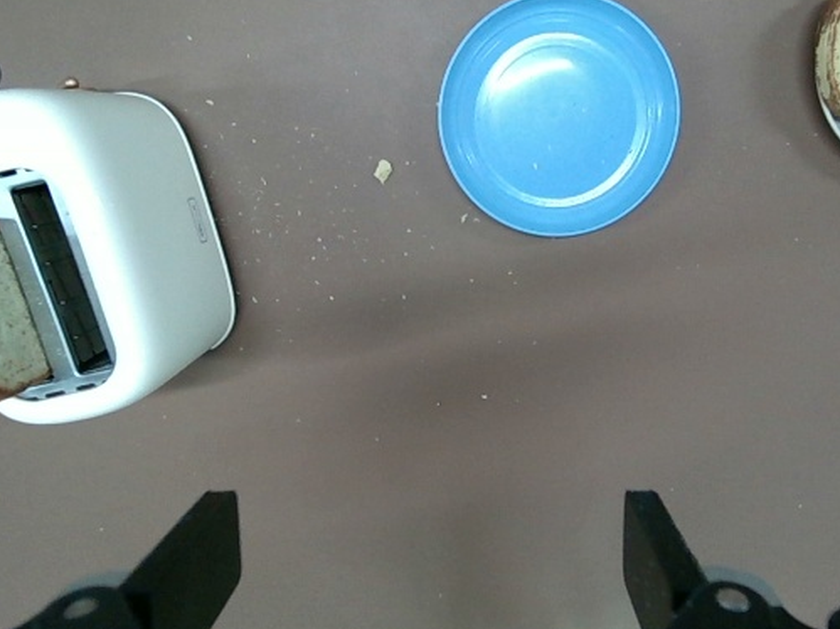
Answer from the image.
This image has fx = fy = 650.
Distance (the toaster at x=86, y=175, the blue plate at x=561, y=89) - 35.7 centimeters.
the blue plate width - 19.8 centimeters.
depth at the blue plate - 54.6 centimeters.
